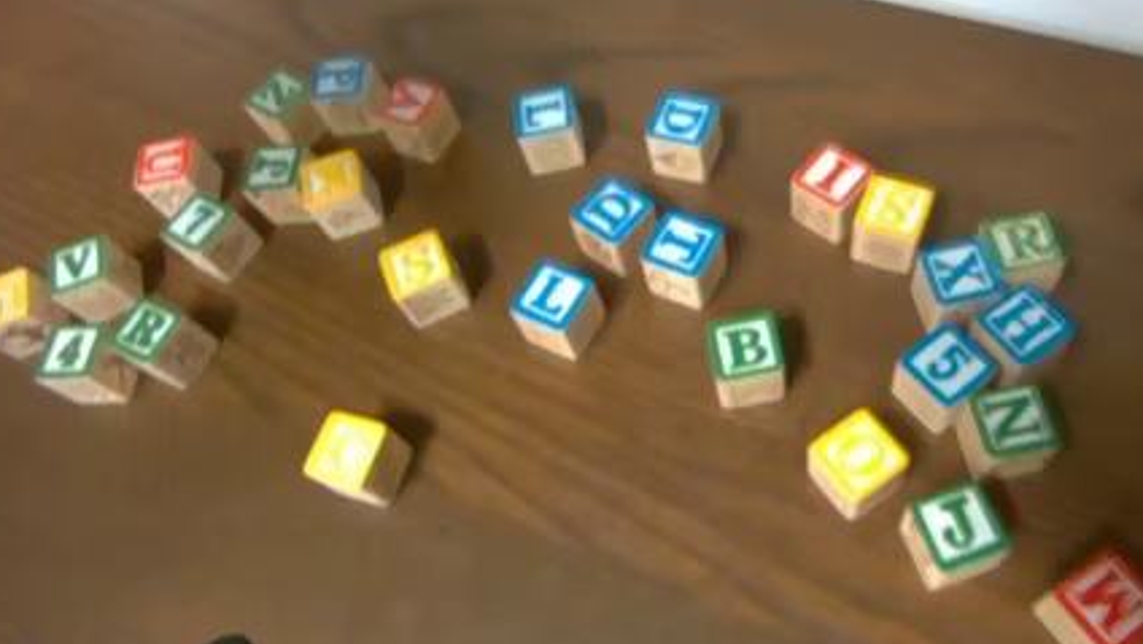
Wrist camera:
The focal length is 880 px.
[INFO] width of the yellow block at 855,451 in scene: 0.029 m
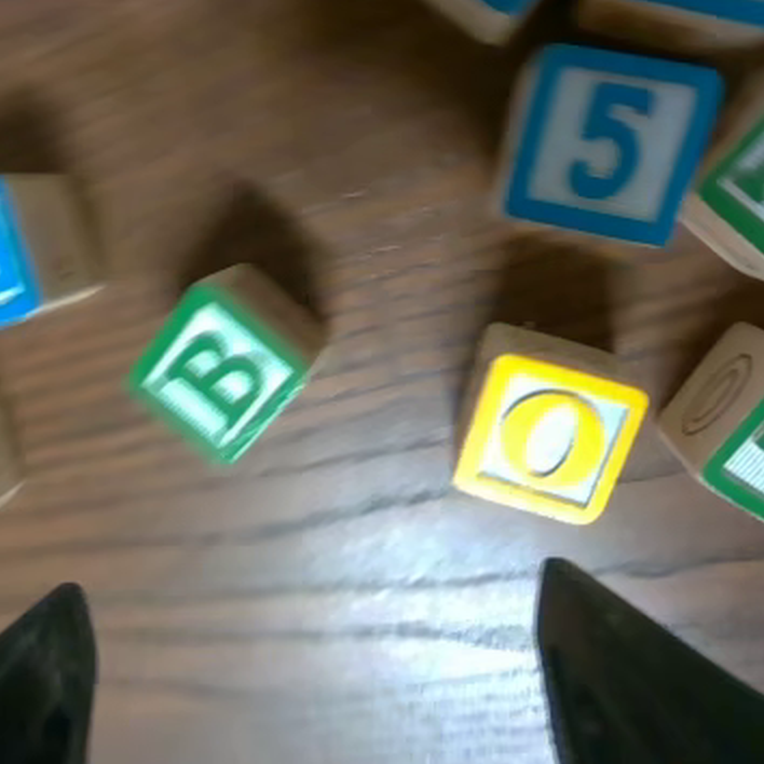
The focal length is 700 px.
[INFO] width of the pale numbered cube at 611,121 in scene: 0.032 m
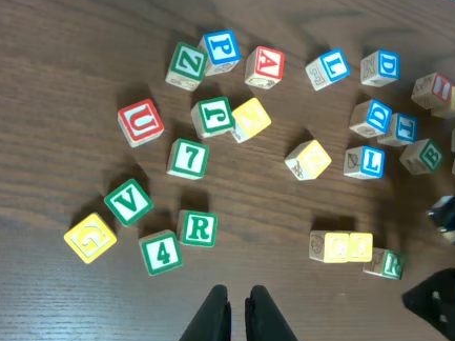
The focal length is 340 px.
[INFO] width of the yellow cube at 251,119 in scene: 0.037 m
